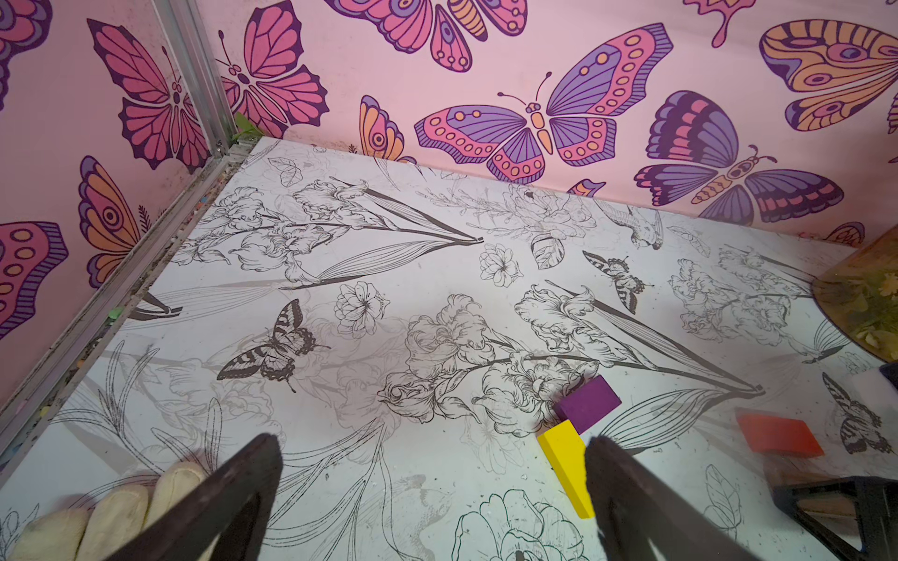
The horizontal offset in the image from the tool tip to the red block at (774, 435) is 33.9cm to the right.
The purple block at (594, 400) sits 25.4cm from the gripper's fingertips.
The left-right offset of the yellow rectangular block at (562, 445) with respect to the end effector is 10.8cm to the right.
Projected onto the approach axis, the distance from the fingertips to the yellow rectangular block at (562, 445) comes to 11.3cm.
